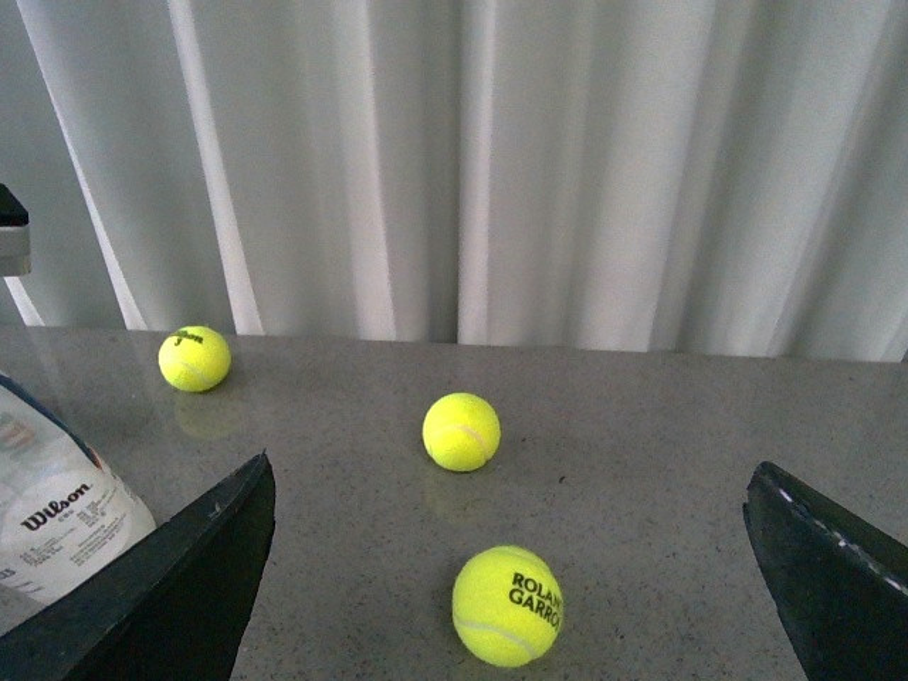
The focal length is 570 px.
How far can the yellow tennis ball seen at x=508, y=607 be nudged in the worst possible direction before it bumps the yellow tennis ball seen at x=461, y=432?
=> 122 millimeters
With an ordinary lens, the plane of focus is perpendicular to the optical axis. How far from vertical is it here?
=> 30 degrees
